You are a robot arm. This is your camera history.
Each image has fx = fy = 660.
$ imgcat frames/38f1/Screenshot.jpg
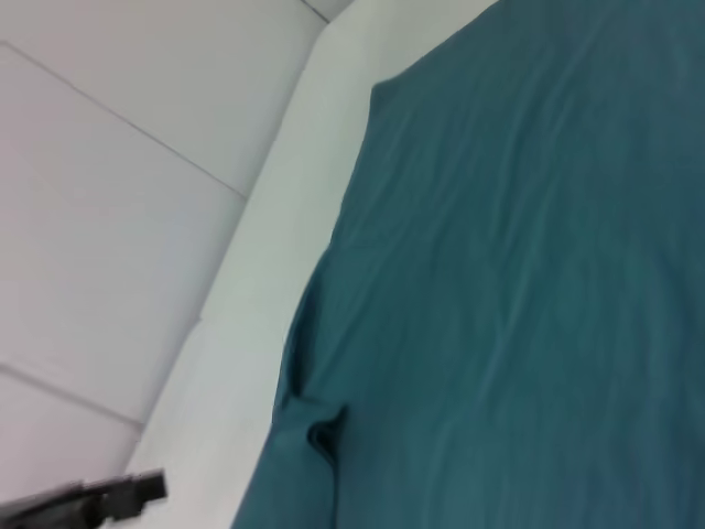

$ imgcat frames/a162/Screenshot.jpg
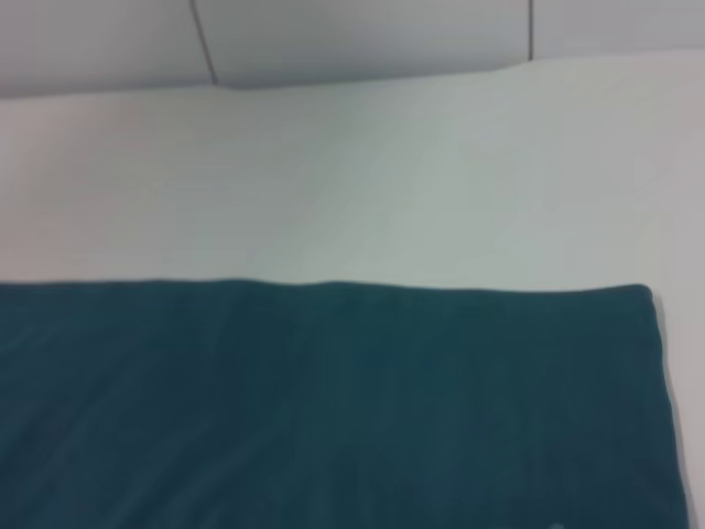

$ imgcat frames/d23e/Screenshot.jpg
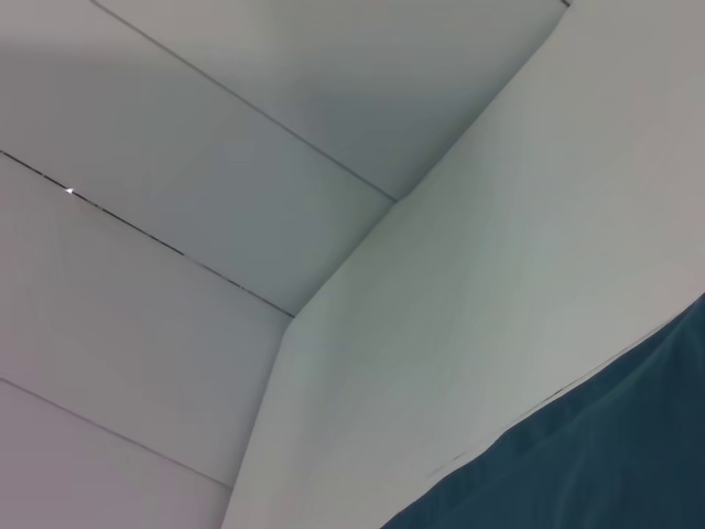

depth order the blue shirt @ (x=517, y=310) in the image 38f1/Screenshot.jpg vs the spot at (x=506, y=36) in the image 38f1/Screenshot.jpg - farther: The spot at (x=506, y=36) in the image 38f1/Screenshot.jpg
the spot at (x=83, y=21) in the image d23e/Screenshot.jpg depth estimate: 97.5 centimeters
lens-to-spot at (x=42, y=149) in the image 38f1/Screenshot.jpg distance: 87.2 centimeters
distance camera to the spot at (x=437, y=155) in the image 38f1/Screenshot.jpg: 62.2 centimeters
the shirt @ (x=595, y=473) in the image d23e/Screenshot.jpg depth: 40.6 centimeters
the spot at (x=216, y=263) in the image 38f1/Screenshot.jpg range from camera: 98.4 centimeters
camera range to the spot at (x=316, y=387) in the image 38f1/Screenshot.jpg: 56.8 centimeters
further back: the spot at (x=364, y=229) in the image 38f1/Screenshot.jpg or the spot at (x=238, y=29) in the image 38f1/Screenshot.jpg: The spot at (x=238, y=29) in the image 38f1/Screenshot.jpg
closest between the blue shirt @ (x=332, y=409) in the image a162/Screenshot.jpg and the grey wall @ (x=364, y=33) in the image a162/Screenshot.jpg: The blue shirt
